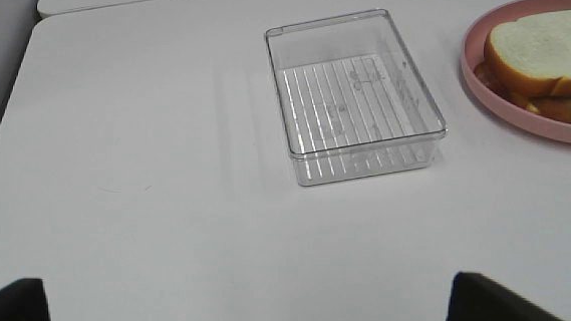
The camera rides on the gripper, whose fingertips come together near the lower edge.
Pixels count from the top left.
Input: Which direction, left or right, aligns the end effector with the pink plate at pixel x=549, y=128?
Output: right
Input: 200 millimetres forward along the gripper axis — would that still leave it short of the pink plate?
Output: Yes.
